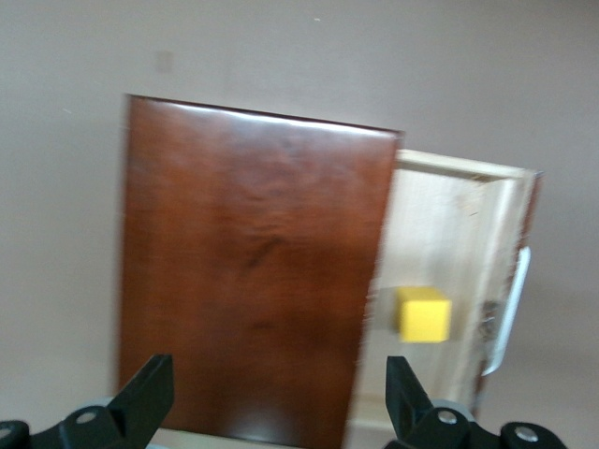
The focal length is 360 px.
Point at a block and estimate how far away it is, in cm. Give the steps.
Position in the image: (423, 308)
Edge pixels: (423, 286), (423, 341)
Span in pixels = 341 − 286 = 55 px
True span ≈ 6.5 cm
Depth = focal length × true span ÷ span in pixels = 360 × 6.5 ÷ 55 = 42.5 cm
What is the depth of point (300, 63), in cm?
51.7
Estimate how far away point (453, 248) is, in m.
0.435
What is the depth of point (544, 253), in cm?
54.9
